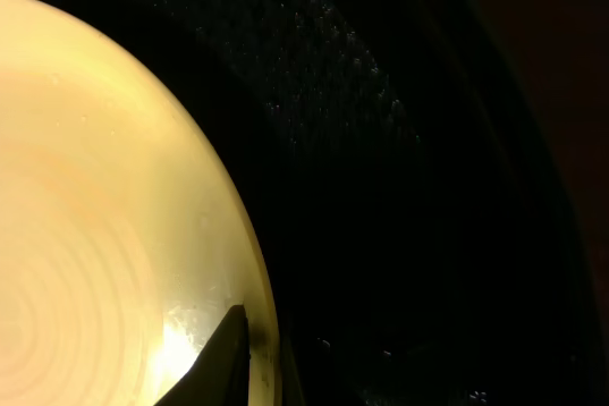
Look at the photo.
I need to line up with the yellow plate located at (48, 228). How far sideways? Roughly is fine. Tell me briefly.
6cm to the left, roughly.

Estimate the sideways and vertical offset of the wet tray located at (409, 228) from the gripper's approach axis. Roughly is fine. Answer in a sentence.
Shift 4cm to the right and 3cm up.

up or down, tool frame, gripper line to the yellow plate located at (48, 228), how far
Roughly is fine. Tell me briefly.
About 2cm up.

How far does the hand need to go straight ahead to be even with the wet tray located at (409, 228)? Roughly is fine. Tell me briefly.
Roughly 1cm ahead of the tips.

